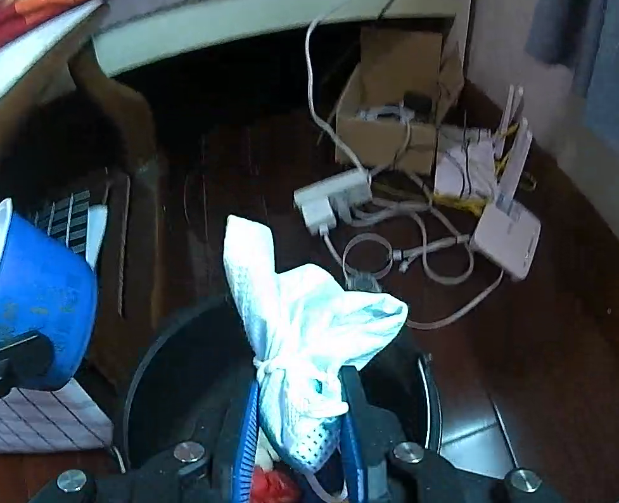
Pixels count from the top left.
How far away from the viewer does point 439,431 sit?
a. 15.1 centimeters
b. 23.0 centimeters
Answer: b. 23.0 centimeters
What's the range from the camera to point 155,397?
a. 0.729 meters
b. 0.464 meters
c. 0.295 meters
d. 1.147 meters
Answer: c. 0.295 meters
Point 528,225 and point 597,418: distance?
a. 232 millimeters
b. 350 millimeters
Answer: b. 350 millimeters
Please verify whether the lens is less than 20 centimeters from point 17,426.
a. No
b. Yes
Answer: a. No
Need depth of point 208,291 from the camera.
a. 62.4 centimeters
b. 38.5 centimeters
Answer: a. 62.4 centimeters
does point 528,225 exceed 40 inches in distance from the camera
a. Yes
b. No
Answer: b. No
